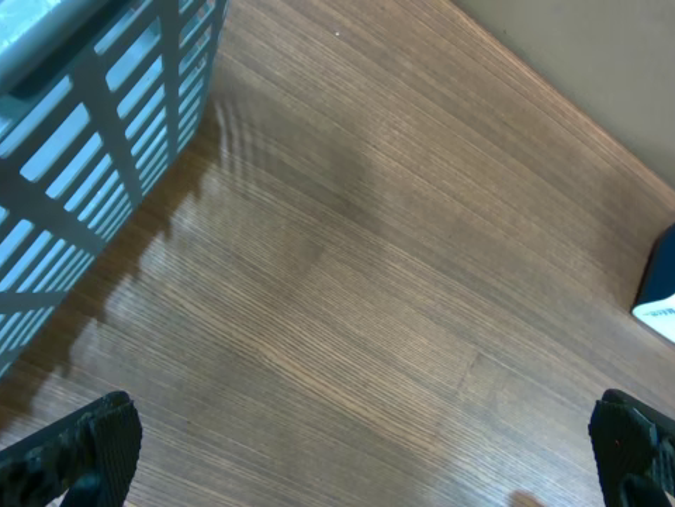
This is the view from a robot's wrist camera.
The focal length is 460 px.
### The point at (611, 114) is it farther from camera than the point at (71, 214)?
Yep

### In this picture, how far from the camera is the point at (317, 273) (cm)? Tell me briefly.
37.0 cm from the camera.

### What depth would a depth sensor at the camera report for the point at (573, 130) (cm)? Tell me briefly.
Around 45.9 cm.

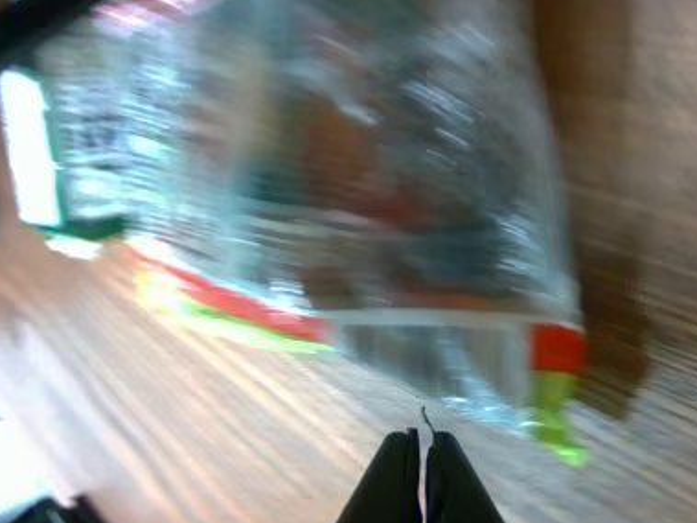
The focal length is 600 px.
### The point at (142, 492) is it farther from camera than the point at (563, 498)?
Yep

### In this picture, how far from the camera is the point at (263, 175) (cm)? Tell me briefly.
12.8 cm from the camera.

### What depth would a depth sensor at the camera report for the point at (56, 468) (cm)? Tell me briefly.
Around 48.3 cm.

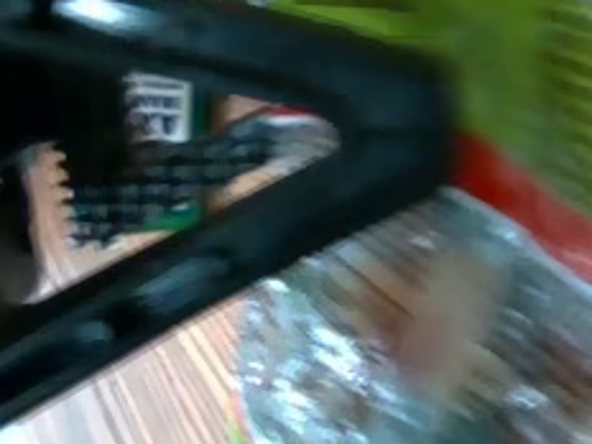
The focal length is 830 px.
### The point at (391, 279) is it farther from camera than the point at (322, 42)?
Yep

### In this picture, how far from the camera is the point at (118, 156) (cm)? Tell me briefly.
17.3 cm from the camera.

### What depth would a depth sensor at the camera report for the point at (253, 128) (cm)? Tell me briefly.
Around 16.9 cm.

